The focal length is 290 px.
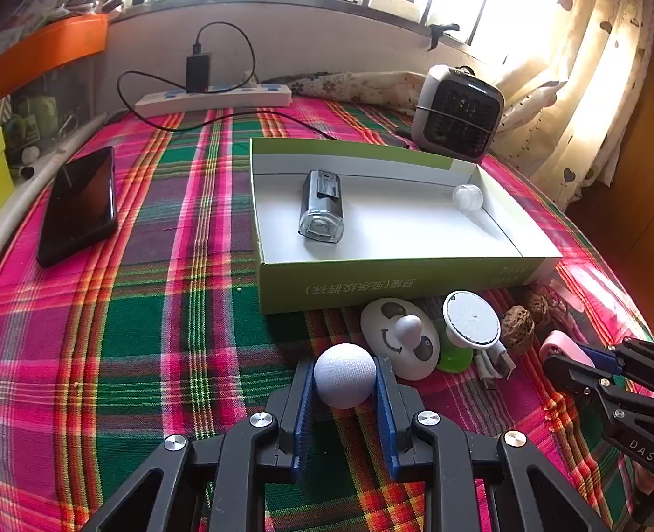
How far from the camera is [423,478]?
0.197 ft

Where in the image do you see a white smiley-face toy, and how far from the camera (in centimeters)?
(401, 338), 12.1 centimeters

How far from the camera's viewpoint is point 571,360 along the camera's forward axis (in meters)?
0.13

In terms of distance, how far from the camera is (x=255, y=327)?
138 millimetres

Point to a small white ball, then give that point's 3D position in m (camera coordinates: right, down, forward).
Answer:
(346,373), at (0.007, 0.040, 0.102)

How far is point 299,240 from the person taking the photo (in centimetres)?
18.4

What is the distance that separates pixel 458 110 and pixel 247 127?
27.5 centimetres

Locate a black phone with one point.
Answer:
(80,205)

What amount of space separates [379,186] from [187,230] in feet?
0.56

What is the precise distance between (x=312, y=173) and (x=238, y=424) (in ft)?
0.59

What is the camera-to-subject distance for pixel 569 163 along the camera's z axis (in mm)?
646

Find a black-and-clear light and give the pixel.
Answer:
(320,206)

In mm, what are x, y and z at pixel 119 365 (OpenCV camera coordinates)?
(-103, 45, 108)

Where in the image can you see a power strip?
(211, 97)

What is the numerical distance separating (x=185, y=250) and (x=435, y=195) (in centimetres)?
23.1

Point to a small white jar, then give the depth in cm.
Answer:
(467, 197), 24.5 cm

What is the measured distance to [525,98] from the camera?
0.45 m

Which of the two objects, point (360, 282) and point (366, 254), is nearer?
point (360, 282)

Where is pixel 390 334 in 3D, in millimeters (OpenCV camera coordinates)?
(28, 30, 123)

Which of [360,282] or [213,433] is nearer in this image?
[213,433]

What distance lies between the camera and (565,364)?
12.8cm

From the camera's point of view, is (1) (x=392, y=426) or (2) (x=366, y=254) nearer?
(1) (x=392, y=426)

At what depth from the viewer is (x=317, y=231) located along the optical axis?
0.594ft
